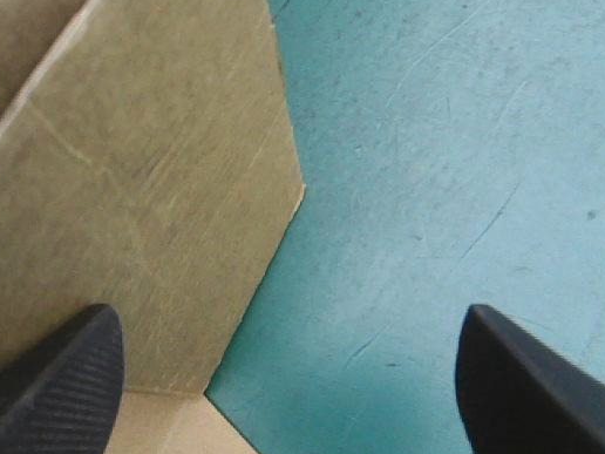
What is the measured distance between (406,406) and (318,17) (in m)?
0.187

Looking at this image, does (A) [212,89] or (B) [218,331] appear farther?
(B) [218,331]

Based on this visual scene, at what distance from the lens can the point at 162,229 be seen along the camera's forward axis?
0.138 meters

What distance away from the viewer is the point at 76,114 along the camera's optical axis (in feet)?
0.296

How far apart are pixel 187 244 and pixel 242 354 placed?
10.5 cm

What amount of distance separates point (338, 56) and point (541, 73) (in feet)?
0.310

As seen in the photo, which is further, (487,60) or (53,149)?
(487,60)

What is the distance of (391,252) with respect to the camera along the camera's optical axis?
0.256 metres

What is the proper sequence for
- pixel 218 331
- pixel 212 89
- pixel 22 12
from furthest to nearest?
pixel 218 331 > pixel 212 89 > pixel 22 12

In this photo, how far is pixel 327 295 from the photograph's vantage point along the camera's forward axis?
25.3 cm

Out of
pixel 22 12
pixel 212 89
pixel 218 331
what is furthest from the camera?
pixel 218 331

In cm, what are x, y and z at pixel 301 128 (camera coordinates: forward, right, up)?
(27.3, 0.0, 4.7)

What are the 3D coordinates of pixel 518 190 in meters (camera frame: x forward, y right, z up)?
(0.259, 0.095, 0.016)

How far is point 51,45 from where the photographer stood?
0.261 ft

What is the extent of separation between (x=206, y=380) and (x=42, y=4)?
19.0 cm

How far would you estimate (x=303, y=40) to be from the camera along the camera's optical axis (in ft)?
0.935

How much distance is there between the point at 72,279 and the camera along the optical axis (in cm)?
11.0

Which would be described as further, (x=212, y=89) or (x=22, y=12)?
(x=212, y=89)

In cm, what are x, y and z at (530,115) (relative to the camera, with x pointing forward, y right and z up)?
(26.8, 10.4, 5.1)

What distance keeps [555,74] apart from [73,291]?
9.53 inches

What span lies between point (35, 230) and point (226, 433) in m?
0.169

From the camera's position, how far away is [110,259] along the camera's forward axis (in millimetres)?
120

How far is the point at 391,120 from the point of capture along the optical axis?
27.2 centimetres
